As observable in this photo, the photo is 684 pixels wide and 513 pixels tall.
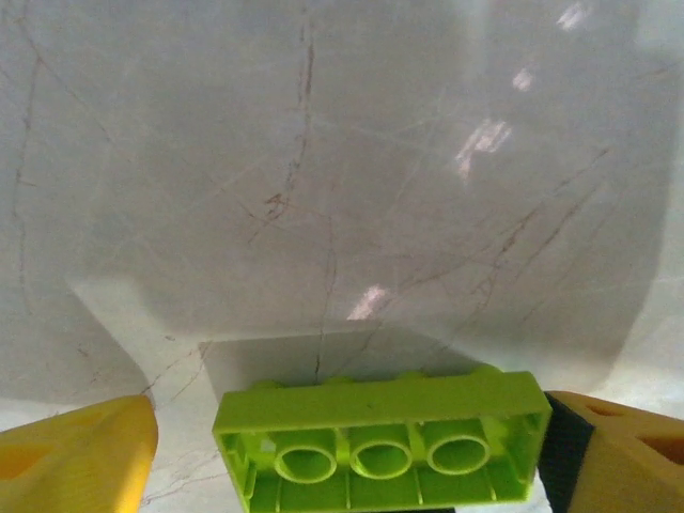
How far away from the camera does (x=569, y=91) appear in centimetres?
6.2

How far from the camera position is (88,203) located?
0.071m

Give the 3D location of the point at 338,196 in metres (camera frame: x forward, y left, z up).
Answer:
(0.071, 0.000, 0.010)

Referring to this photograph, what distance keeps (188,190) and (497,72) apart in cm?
5.2

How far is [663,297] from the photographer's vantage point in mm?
81

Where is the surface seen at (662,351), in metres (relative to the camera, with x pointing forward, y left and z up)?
(0.088, -0.069, -0.020)

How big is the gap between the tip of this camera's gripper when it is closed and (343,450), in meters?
0.008

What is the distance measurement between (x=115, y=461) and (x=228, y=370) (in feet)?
0.085

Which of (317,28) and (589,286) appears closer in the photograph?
(317,28)

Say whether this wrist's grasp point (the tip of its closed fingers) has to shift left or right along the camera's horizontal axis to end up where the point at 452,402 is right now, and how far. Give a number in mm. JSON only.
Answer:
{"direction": "right", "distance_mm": 21}

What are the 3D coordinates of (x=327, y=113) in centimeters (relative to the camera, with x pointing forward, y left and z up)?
(6.4, 0.1, 2.2)

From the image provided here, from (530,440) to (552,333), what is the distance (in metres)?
0.022

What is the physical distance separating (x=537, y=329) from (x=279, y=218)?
57mm

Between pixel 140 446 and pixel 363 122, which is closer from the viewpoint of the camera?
pixel 363 122

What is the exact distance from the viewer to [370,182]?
0.228 ft

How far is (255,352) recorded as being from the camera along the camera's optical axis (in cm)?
8.9

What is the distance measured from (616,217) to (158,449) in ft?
0.374

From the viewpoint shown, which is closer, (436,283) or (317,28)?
(317,28)

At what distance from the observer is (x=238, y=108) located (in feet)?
0.208

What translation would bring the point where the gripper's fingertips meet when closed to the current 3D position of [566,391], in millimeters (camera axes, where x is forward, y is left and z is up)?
(2, -51, 5)

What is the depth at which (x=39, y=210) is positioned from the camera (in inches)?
2.84

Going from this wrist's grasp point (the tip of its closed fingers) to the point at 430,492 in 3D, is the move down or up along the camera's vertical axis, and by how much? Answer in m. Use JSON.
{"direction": "down", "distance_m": 0.018}

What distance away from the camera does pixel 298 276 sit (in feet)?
0.259

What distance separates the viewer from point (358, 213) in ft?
0.237

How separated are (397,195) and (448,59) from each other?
0.022 m
